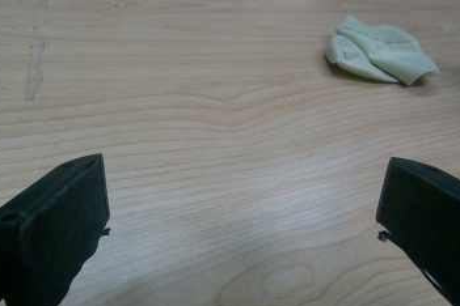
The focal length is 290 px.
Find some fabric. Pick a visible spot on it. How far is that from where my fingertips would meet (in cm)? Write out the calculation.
Where the fingertips would meet: at (240, 176), depth ≈ 11.4 cm
Fabric: at (391, 49), depth ≈ 26.0 cm
Forward = object depth - fingertip depth = 26.0 - 11.4 = 14.6 cm
Right of the fingertips ≈ 15.2 cm
Down from the fingertips ≈ -10.8 cm
Distance = √(forward² + right² + down²) = √(14.6² + 15.2² + (-10.8)²) = 23.7 cm
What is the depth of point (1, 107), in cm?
16.4
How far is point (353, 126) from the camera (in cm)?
19.6
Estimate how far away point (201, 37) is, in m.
0.253
